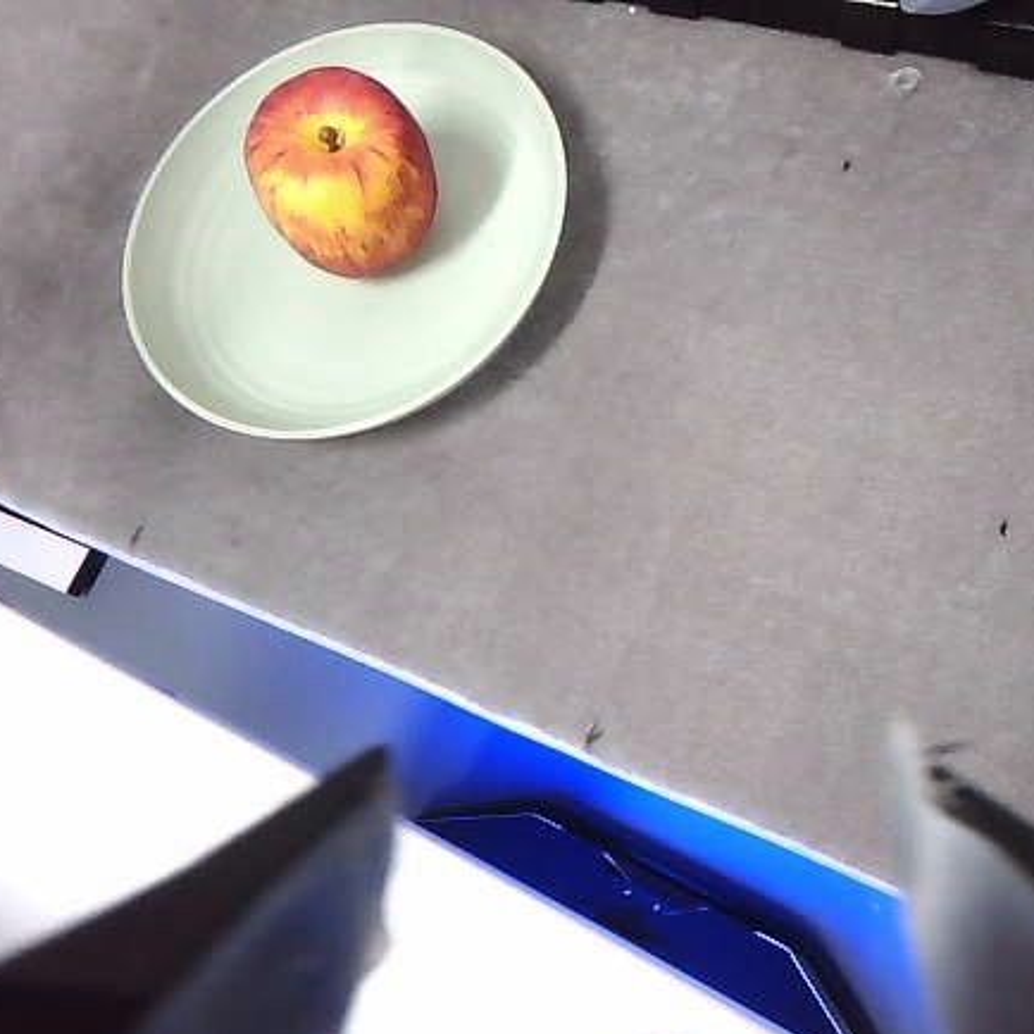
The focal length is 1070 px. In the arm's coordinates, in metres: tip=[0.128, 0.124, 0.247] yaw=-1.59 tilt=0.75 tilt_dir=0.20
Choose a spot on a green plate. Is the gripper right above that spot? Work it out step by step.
Green plate: pixel (275, 346)
Going straight down, the gripper lands at: (784, 900)
Error right in the image ≈ -0.207 m
Error up in the image ≈ 0.226 m
Image right, in the arm's axes = (cos(yaw), sin(yaw)) = (cos(-1.59), sin(-1.59)) = (-0.019, -1.000)
Image up, in the arm's axes = (-sin(yaw), cos(yaw)) = (1.000, -0.019)
Move = error right · image right + error up · image up = -0.207 · (-0.019, -1.000) + 0.226 · (1.000, -0.019) = (0.230, 0.203) m
Target = tip + move = (0.128, 0.124) + (0.230, 0.203) = (0.358, 0.327) m
Distance to move = √(0.230² + 0.203²) = 0.307 m
Lined up (within 0.02 m)? 0.307 ≥ 0.02, so no
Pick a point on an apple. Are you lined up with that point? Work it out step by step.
Apple: pixel (337, 153)
Going straight down, the gripper lands at: (784, 900)
Error right in the image ≈ -0.154 m
Error up in the image ≈ 0.265 m
Image right, in the arm's axes = (cos(yaw), sin(yaw)) = (cos(-1.59), sin(-1.59)) = (-0.019, -1.000)
Image up, in the arm's axes = (-sin(yaw), cos(yaw)) = (1.000, -0.019)
Move = error right · image right + error up · image up = -0.154 · (-0.019, -1.000) + 0.265 · (1.000, -0.019) = (0.268, 0.149) m
Target = tip + move = (0.128, 0.124) + (0.268, 0.149) = (0.396, 0.273) m
Distance to move = √(0.268² + 0.149²) = 0.307 m
Lined up (within 0.02 m)? 0.307 ≥ 0.02, so no
